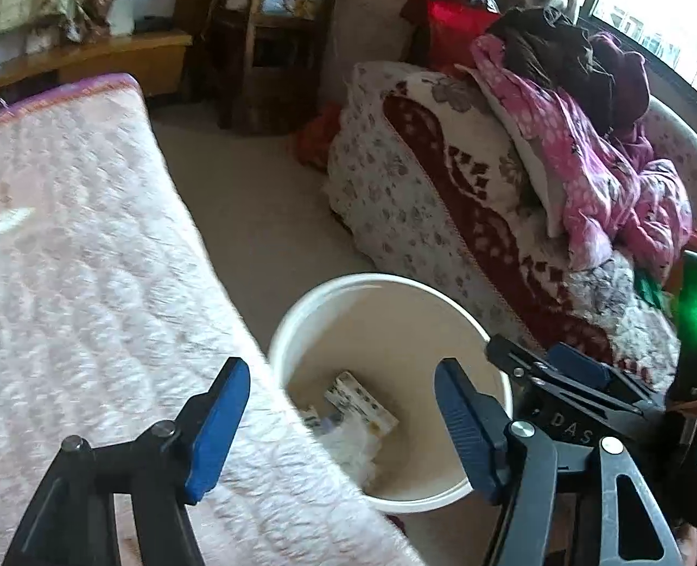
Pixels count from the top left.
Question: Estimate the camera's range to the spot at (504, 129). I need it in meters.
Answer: 0.566

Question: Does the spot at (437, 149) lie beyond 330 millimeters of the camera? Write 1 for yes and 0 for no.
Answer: 1

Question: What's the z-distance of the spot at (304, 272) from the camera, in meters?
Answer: 0.860

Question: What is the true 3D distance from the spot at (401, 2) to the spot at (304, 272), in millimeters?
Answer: 1283

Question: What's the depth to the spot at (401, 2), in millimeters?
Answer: 1073

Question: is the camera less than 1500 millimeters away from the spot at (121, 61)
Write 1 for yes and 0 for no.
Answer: 1

